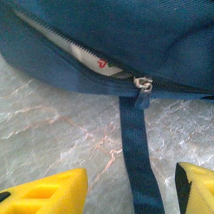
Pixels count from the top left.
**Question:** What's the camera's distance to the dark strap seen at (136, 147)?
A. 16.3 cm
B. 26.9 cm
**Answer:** A.

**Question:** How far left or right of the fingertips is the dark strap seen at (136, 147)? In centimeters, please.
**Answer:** right by 0.5 cm

